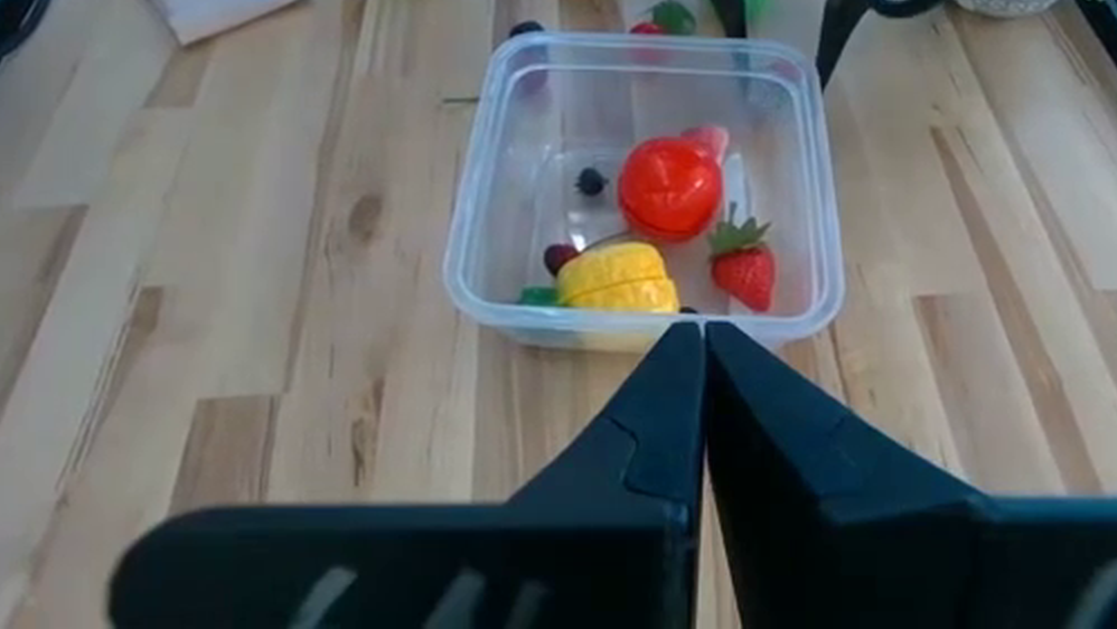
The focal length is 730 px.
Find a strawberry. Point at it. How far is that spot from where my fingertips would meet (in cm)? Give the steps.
Where the fingertips would meet: at (705, 352), depth ≈ 10.9 cm
Strawberry: at (744, 260), depth ≈ 36.2 cm
Ahead = object depth - fingertip depth = 36.2 - 10.9 = 25.3 cm
Right of the fingertips ≈ 4.4 cm
Down from the fingertips ≈ -0.3 cm
Straight-line distance = sqrt(ahead^2 + right^2 + down^2) = sqrt(25.3^2 + 4.4^2 + (-0.3)^2) = 25.7 cm
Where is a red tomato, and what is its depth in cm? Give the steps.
Position in the image: (668, 182)
Edge pixels: (618, 189), (721, 189)
Apparent size = 721 - 618 = 103 px
Real size ≈ 5.3 cm
Distance = focal length * real size / apparent size = 730 * 5.3 / 103 = 37.6 cm
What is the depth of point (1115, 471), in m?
0.326
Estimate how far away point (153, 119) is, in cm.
43.8
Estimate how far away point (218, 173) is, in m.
0.416
